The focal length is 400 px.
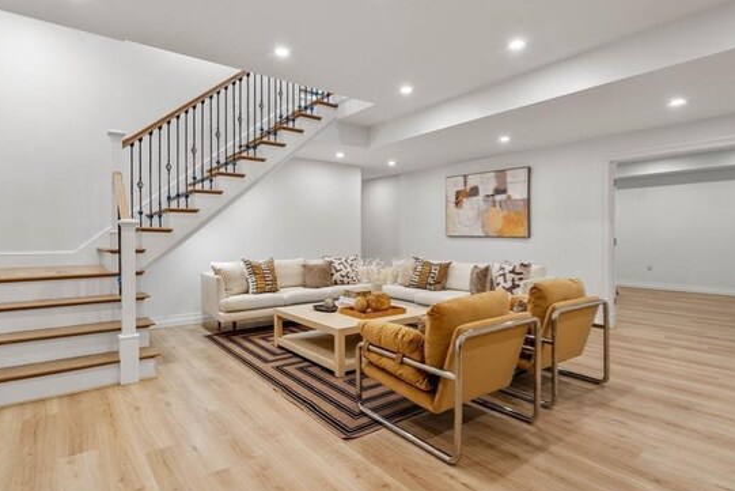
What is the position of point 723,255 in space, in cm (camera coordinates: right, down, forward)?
(716, 18, 824)

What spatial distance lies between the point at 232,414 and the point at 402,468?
1304 mm

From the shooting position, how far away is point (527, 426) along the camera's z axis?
2707 millimetres

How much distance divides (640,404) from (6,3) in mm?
5398

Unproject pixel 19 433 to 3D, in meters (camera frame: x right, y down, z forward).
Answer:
(-2.22, 1.19, 2.56)

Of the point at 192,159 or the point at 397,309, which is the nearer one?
the point at 397,309

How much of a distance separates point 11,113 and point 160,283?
8.33ft

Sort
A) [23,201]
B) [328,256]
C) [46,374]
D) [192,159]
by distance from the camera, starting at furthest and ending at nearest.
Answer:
[328,256]
[192,159]
[23,201]
[46,374]

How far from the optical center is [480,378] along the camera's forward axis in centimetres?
241

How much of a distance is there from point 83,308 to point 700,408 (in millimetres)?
5005

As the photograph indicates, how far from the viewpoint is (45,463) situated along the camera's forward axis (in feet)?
7.34

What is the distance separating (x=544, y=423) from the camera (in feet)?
9.03

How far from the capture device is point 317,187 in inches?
280

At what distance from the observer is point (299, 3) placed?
109 inches

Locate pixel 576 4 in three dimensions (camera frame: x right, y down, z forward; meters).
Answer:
(1.47, -1.70, 2.81)

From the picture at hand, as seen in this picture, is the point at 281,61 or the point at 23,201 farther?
the point at 23,201

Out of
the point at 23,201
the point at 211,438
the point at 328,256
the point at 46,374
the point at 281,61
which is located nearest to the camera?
the point at 211,438

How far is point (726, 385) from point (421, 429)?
277 centimetres

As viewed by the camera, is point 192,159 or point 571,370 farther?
point 192,159

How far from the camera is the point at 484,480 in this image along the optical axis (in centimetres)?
212

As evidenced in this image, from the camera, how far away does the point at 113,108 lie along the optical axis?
5044 millimetres

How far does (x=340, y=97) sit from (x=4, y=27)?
3.87 m

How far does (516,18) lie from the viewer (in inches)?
118
